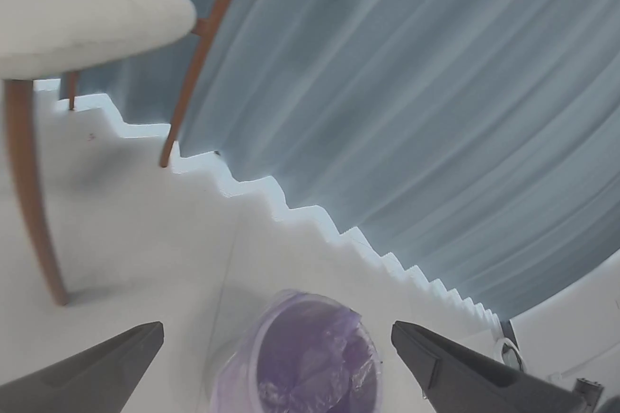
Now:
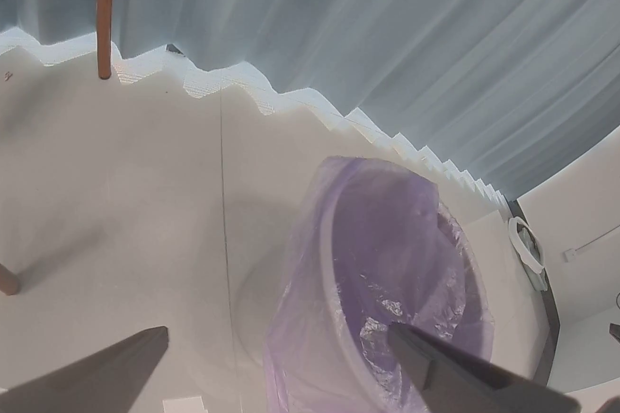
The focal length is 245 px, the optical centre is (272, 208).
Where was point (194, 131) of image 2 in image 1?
[216, 227]
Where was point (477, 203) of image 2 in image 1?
[465, 321]
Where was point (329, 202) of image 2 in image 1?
[269, 317]
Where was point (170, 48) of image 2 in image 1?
[216, 154]
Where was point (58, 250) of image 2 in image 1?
[101, 287]
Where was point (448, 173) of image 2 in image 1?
[436, 292]
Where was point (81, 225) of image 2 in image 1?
[122, 275]
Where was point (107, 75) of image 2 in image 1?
[165, 165]
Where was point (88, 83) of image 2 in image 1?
[149, 166]
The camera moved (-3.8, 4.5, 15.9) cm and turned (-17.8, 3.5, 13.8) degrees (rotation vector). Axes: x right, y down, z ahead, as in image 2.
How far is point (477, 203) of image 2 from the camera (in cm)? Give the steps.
In image 1: (465, 321)
Lens distortion: too large to triangulate
Depth: about 108.3 cm
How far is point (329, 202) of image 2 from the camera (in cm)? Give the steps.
In image 1: (269, 317)
Lens distortion: small
Without the rotation = (269, 317) rotated by (17.8, -3.5, -13.8) degrees = (270, 235)
Disparity in x = 270 - 329 = -59 px
Pixels from centre = 270 - 272 = -2 px
Depth = (focal length * move right - pixels from centre * move ahead) / disparity = (245 * (-3.8) - (-2) * 15.9) / (-59) = (-931 - (-31.8)) / (-59) = -899.2 / (-59) = 15.2 cm
